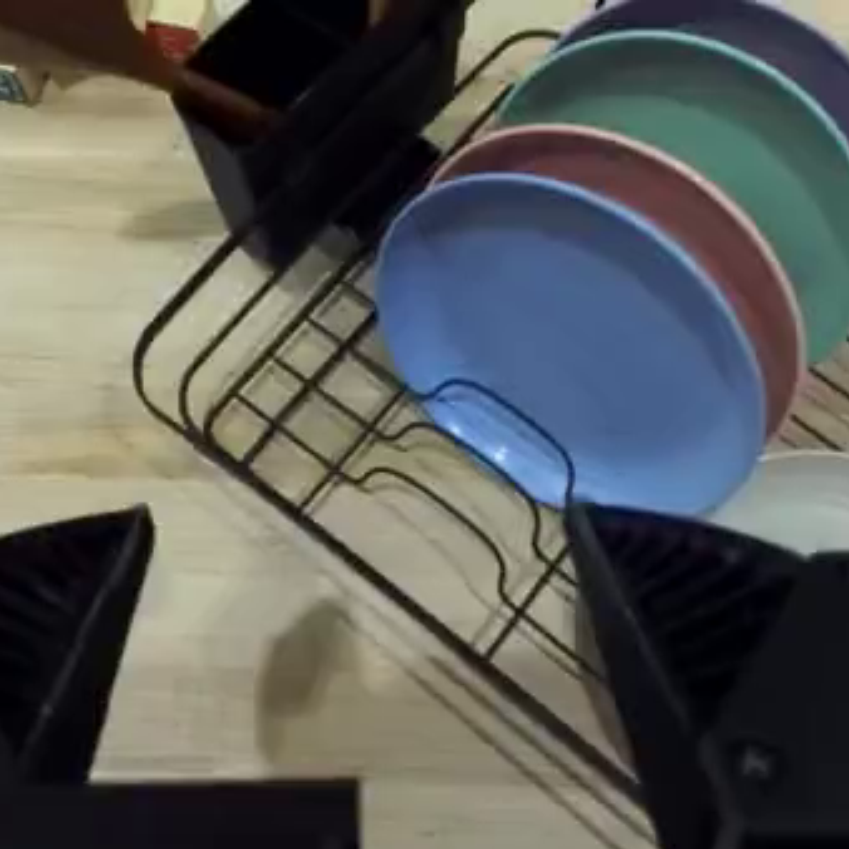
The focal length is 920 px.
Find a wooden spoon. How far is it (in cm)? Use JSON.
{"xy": [51, 36], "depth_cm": 32.8}
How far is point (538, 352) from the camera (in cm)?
40.7
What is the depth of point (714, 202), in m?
0.313
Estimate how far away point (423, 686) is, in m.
0.429
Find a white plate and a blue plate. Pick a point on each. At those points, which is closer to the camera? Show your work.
White plate: pixel (822, 501), depth: about 42.9 cm
Blue plate: pixel (548, 302), depth: about 38.5 cm
Compare the depths: 38.5 < 42.9
Answer: blue plate
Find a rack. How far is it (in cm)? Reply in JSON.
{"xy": [264, 375], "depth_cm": 47.6}
